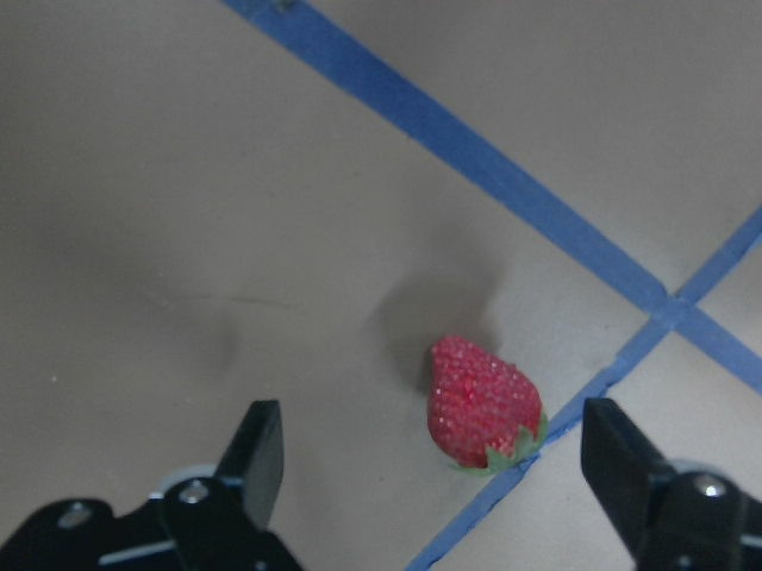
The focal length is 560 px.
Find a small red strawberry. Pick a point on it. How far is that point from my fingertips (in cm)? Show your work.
Where the fingertips would meet: at (431, 418), depth ≈ 15.9 cm
Small red strawberry: at (488, 422), depth ≈ 14.3 cm
Ahead = object depth - fingertip depth = 14.3 - 15.9 = -1.6 cm
Right of the fingertips ≈ 1.4 cm
Down from the fingertips ≈ -0.3 cm
Straight-line distance = √(ahead² + right² + down²) = √((-1.6)² + 1.4² + (-0.3)²) = 2.1 cm
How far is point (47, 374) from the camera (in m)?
0.142
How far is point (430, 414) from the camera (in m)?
0.152
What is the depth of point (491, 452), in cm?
14.3
